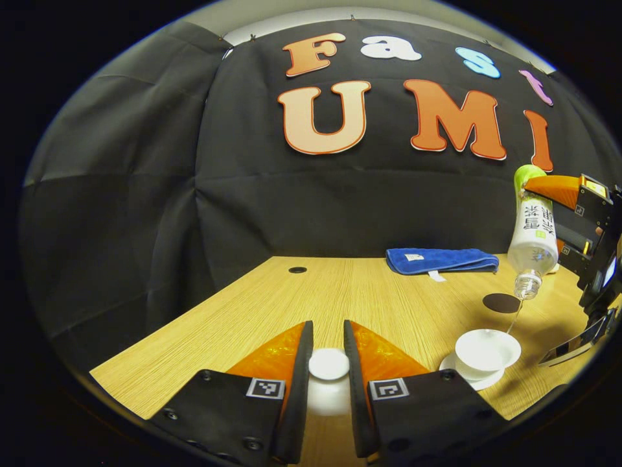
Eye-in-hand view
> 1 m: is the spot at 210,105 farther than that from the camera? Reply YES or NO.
NO.
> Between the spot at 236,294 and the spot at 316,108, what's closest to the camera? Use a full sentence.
In the comparison between the spot at 236,294 and the spot at 316,108, the closer to the camera is the spot at 236,294.
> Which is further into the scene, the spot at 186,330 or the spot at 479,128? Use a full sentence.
Ranking the spot at 186,330 and the spot at 479,128 by depth, the farther comes out as the spot at 479,128.
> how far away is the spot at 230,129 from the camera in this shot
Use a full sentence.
Measured from the camera, the spot at 230,129 is 0.627 m away.
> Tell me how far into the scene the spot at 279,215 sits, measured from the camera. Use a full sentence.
The distance between the lens and the spot at 279,215 is 0.708 m.
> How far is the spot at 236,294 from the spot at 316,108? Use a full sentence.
A straight line from the spot at 236,294 to the spot at 316,108 would be 0.672 m long.
